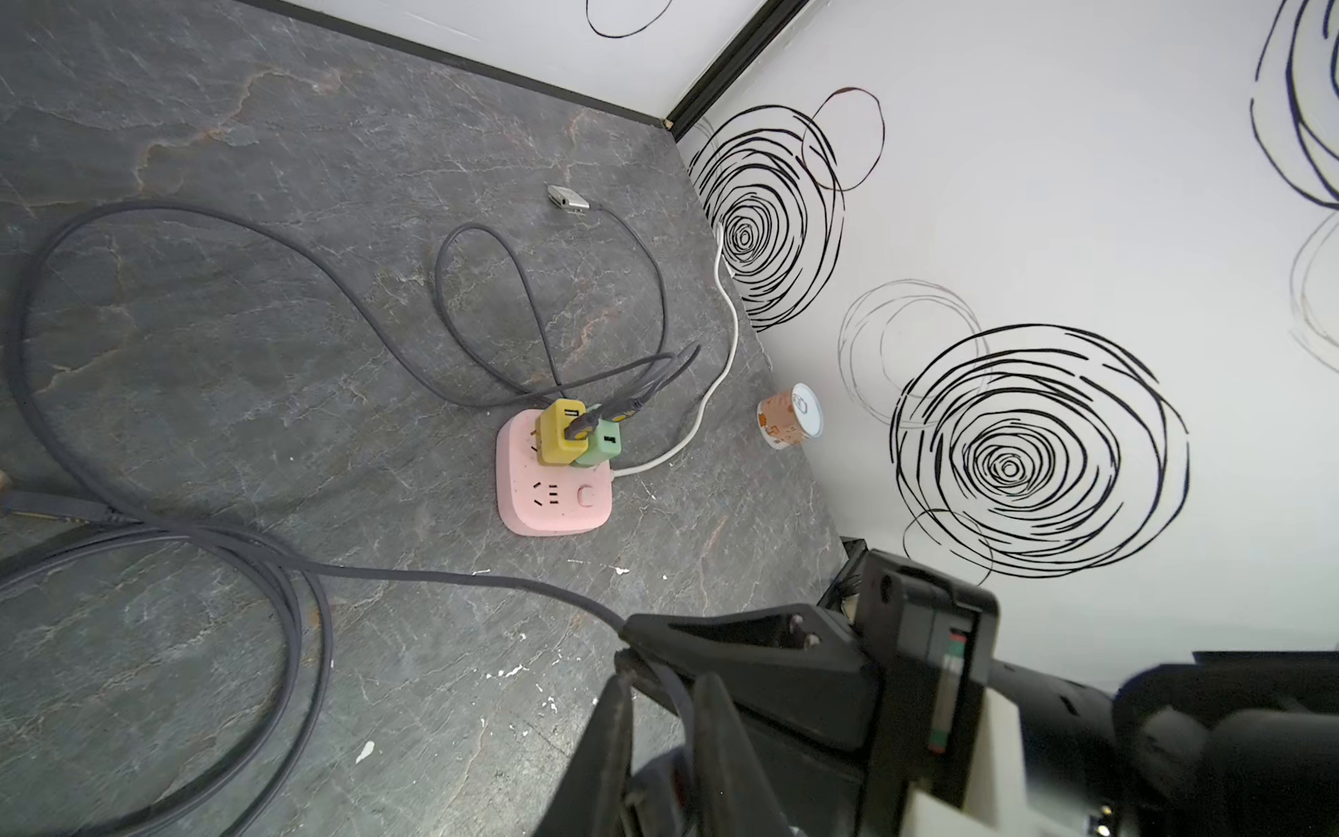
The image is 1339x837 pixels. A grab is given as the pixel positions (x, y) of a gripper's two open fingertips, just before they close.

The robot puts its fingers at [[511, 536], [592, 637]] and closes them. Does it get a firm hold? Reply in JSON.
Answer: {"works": true}

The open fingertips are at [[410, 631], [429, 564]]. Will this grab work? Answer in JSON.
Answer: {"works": false, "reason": "off_balance"}

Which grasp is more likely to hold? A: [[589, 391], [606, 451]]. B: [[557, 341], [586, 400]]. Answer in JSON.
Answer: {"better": "A", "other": "misses"}

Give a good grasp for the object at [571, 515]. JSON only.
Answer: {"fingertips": [[594, 382], [619, 476]]}

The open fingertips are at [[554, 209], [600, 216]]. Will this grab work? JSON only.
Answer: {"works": true}

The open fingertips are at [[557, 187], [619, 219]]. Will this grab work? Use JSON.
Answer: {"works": false, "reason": "slips"}

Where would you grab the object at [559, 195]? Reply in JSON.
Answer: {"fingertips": [[539, 192], [606, 225]]}

